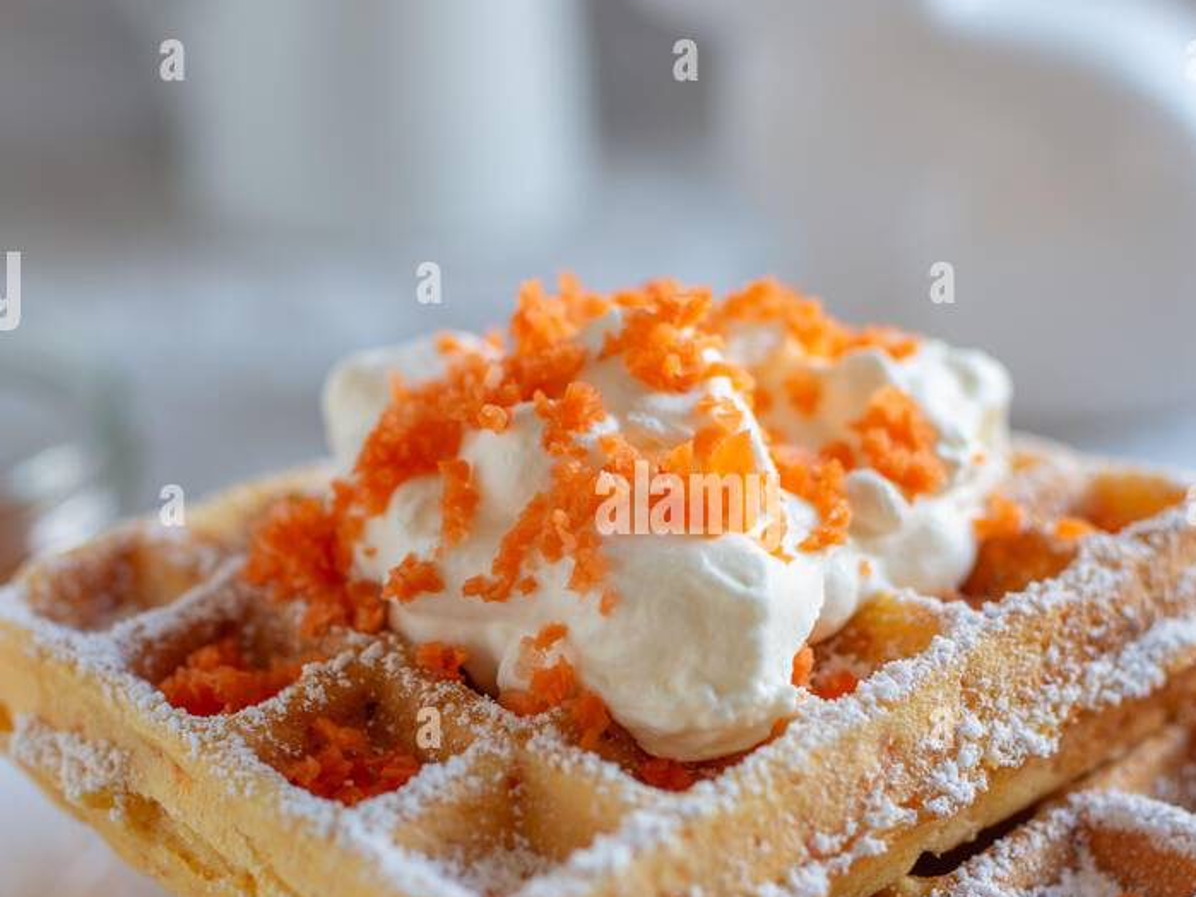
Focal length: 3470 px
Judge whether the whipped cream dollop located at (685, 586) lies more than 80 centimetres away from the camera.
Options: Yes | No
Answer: No
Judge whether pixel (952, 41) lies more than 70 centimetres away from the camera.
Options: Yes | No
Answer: No
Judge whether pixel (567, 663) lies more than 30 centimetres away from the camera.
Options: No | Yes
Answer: Yes
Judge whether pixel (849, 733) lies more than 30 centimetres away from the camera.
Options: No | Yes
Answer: Yes
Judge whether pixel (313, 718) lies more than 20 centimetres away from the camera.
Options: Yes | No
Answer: Yes
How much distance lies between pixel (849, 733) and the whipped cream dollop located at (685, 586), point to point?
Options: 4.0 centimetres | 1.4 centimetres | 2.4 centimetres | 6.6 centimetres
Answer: 2.4 centimetres
